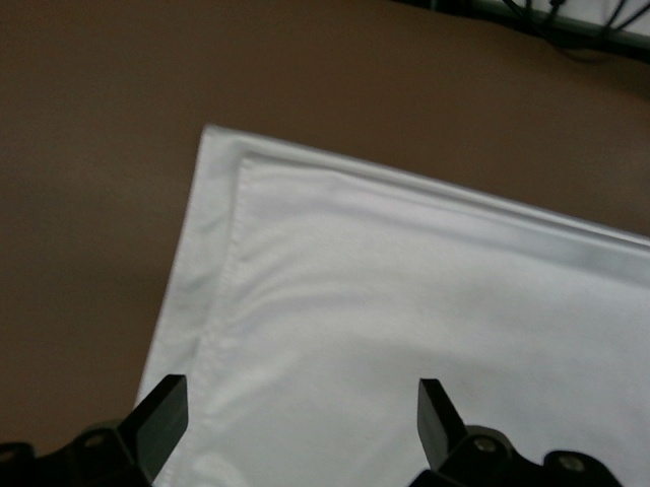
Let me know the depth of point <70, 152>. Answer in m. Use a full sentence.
Point <70, 152> appears at a camera distance of 0.359 m.

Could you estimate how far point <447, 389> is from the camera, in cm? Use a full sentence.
The z-distance from the camera to point <447, 389> is 36.0 cm.

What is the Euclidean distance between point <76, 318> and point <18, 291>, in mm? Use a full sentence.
The 3D distance between point <76, 318> and point <18, 291> comes to 59 mm.

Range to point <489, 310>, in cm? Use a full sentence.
Point <489, 310> sits 36.0 cm from the camera.

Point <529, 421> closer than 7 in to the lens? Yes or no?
No

